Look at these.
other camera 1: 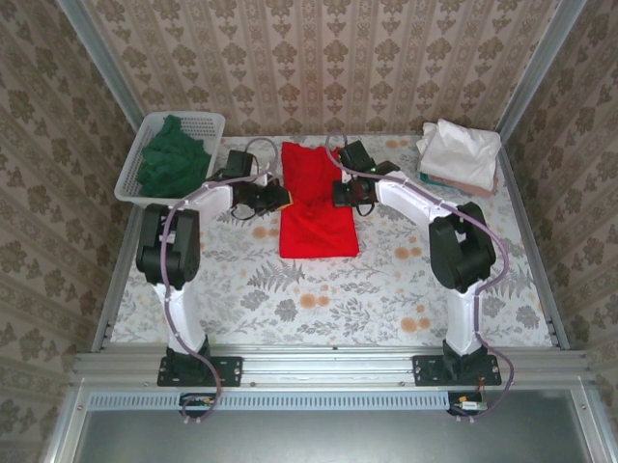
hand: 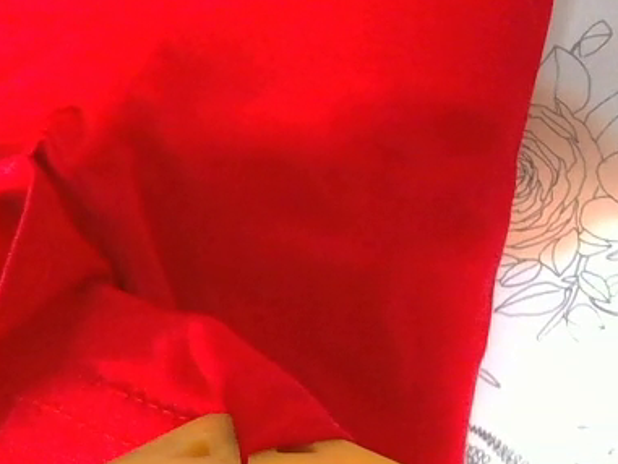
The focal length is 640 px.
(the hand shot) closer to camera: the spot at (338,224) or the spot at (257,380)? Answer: the spot at (257,380)
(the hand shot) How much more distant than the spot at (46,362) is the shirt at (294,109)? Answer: 4.0 cm
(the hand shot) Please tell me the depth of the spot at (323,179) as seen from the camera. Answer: 16.1 cm
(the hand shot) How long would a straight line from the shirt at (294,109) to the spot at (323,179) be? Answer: 1.9 cm
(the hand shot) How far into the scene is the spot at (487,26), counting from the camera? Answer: 15.7 cm
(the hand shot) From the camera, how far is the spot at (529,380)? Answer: 17.4 cm
